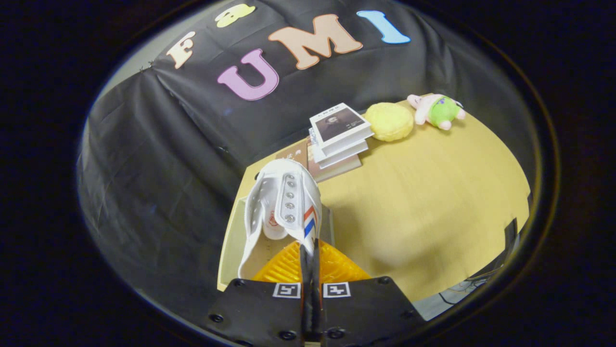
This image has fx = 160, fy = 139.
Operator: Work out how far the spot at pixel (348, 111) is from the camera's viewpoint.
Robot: 53.1 cm
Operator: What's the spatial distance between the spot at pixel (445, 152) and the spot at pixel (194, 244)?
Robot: 115.4 cm
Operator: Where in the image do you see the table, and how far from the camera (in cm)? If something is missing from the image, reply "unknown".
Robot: (423, 212), 29.6 cm
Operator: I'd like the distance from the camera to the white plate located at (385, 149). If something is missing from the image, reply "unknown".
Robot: unknown
